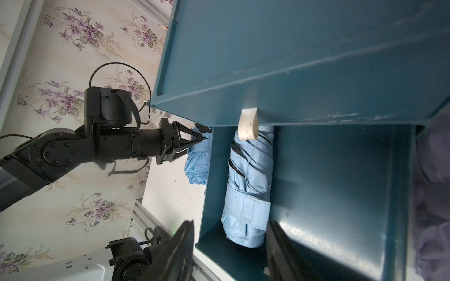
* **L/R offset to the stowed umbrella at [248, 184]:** Right: 1.0 inches
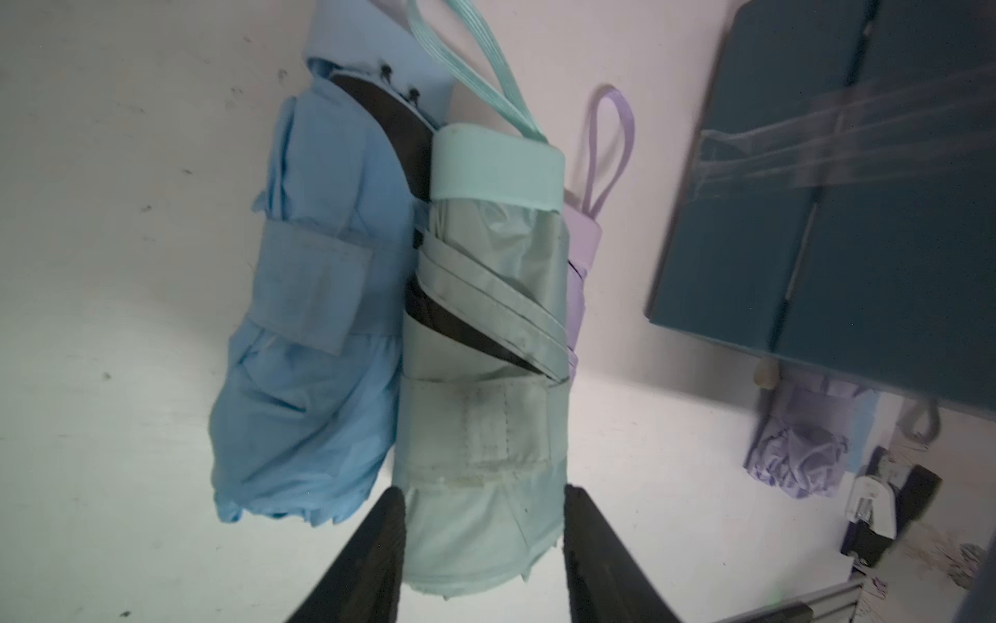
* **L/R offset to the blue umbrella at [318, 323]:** Left: 2.0 inches
